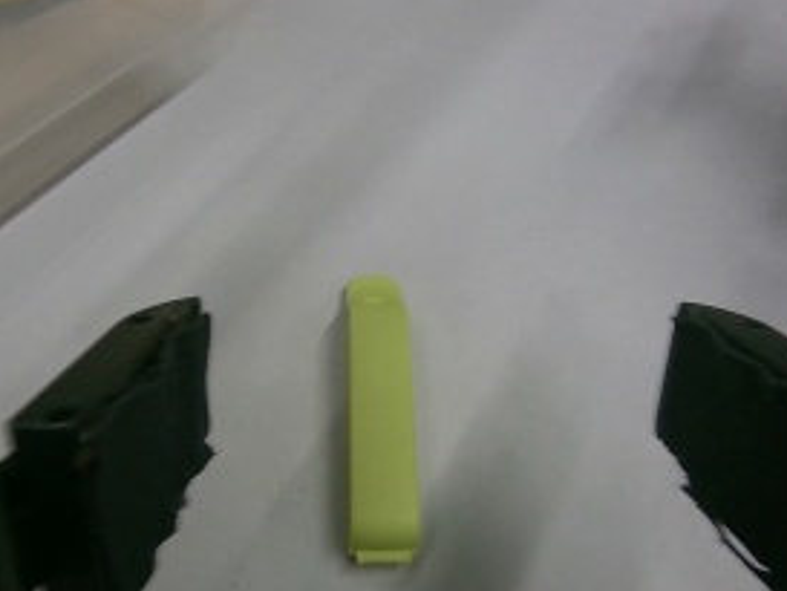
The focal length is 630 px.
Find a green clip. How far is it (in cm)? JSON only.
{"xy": [381, 416], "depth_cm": 12.6}
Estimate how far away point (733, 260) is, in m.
0.18
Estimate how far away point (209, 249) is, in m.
0.16
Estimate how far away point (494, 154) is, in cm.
19.0
